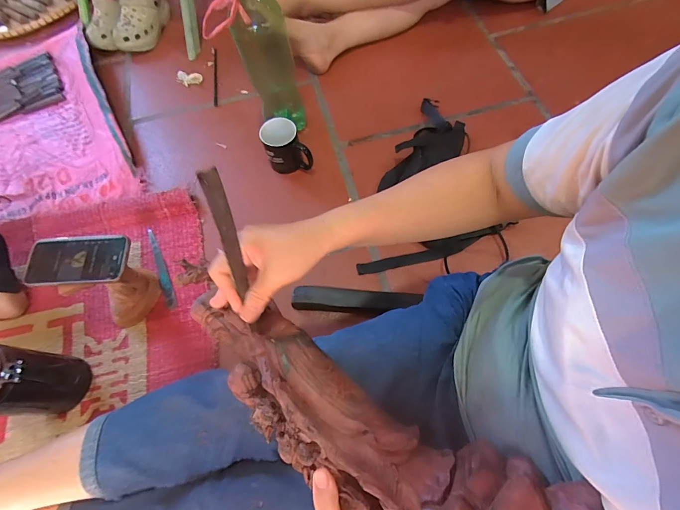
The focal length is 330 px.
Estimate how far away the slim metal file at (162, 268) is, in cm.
70.1
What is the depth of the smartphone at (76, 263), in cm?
51.7
